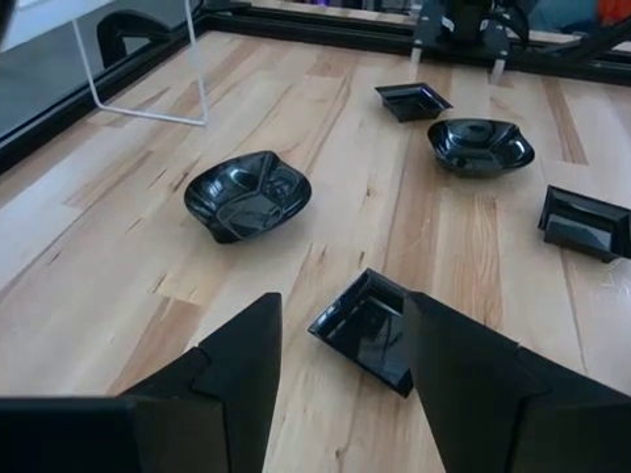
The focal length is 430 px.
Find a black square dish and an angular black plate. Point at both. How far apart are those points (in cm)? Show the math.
Black square dish: pixel (413, 100), depth ≈ 45.4 cm
Angular black plate: pixel (358, 326), depth ≈ 24.7 cm
Difference across the image ≈ 21.7 cm
Depth difference = 45.4 − 24.7 = 20.7 cm
Straight-line distance = √(difference across the image² + depth difference²) = √(21.7² + 20.7²) = 30.0 cm
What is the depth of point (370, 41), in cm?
58.5
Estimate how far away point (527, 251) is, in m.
0.306
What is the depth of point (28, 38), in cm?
20.1
